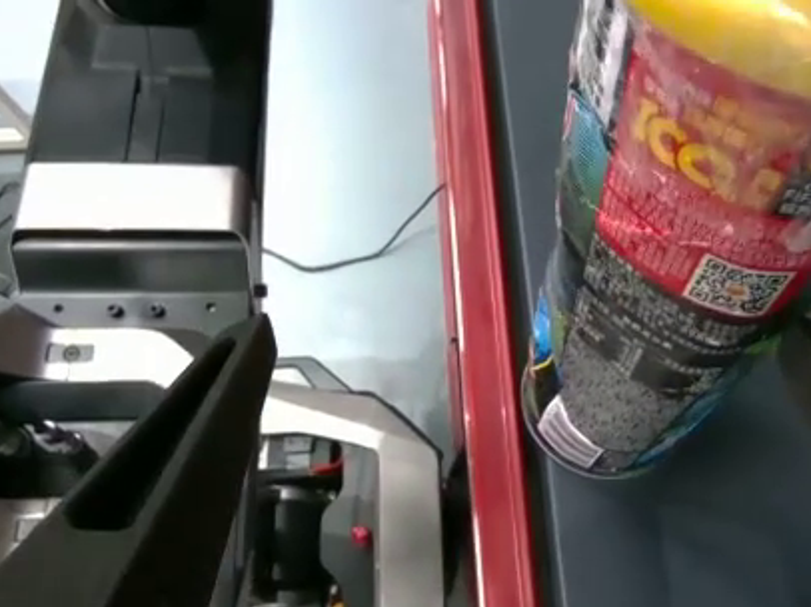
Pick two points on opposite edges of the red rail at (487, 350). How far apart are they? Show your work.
Real size: about 2.5 cm
Opposite edges: (460, 353), (512, 348)
Apparent size = sqrt((512 - 460)^2 + (353 - 348)^2) = 52 px
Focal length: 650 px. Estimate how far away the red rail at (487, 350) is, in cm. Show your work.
Depth = focal length * real size / apparent size = 650 * 2.5 / 52 = 31.2 cm
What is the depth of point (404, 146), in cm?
140.2
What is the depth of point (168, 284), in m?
0.427
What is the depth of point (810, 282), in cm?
10.3
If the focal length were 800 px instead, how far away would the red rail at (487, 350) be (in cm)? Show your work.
Depth = focal length * real size / apparent size = 800 * 2.5 / 52 = 38.5 cm
